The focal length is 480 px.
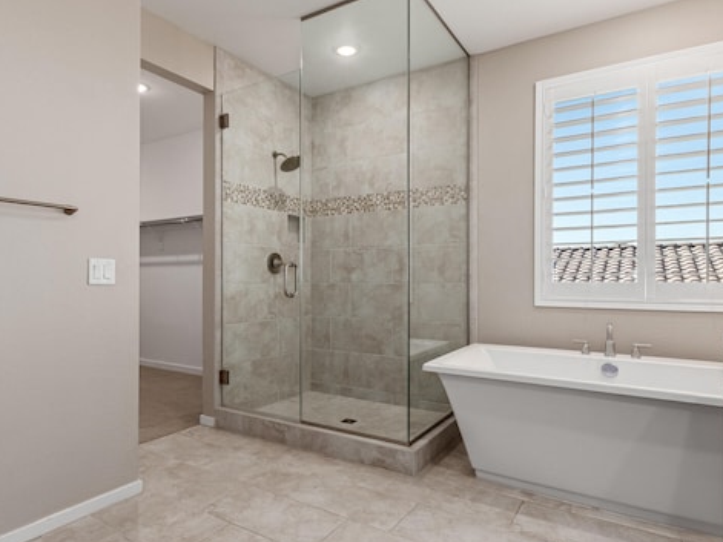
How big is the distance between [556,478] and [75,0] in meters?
3.02

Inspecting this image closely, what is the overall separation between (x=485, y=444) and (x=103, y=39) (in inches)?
103

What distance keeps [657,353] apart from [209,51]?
11.4 feet

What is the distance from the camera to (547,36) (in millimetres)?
3234

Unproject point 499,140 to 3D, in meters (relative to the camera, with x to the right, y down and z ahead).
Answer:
(0.94, -0.90, 3.35)

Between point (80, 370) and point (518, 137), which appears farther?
point (518, 137)

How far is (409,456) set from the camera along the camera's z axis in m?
2.53

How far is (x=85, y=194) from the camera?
79.7 inches

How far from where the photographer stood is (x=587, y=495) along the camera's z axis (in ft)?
7.30

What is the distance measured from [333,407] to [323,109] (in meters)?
1.95

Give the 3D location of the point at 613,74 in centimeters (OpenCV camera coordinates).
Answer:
(153, -120, 302)

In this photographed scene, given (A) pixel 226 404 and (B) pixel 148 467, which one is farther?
(A) pixel 226 404

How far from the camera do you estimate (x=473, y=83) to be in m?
3.48

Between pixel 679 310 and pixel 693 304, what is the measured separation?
0.24ft

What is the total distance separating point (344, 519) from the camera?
2.04 m

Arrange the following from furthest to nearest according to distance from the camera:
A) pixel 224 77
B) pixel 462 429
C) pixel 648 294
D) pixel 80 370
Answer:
pixel 224 77 → pixel 648 294 → pixel 462 429 → pixel 80 370

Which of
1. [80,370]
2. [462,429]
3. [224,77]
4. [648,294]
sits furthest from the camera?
[224,77]

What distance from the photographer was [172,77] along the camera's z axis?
10.2 ft

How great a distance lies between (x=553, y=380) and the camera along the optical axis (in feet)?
7.08

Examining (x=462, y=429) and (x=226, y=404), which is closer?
(x=462, y=429)

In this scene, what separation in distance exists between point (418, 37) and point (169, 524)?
2.83m

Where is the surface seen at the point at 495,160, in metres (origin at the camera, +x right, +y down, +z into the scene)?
(0.92, -0.77, 3.37)

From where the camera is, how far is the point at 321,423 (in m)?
2.93
